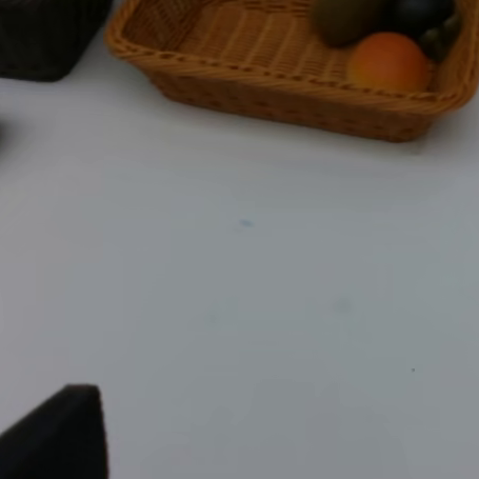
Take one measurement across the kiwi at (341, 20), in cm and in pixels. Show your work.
Physical size: about 6.3 cm
Edge pixels: (313, 20), (380, 20)
Size in pixels = 380 - 313 = 67 px
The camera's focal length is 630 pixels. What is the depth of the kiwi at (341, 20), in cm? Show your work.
Distance = focal length * physical size / size in pixels = 630 * 6.3 / 67 = 59.2 cm
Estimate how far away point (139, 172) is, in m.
0.53
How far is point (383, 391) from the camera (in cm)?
40.6
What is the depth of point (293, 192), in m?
0.52
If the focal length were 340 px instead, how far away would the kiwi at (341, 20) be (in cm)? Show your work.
Distance = focal length * physical size / size in pixels = 340 * 6.3 / 67 = 32.0 cm
